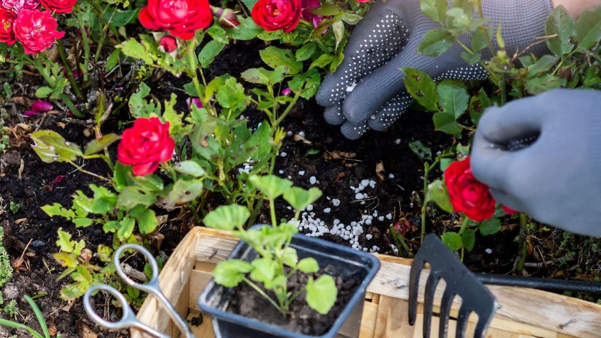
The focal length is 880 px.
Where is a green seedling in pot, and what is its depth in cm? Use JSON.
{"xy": [272, 249], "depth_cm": 60.8}
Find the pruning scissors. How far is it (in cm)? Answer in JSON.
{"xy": [125, 306], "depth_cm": 59.5}
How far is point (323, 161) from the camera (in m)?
0.900
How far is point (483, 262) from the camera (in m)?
0.830
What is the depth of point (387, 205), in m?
0.867
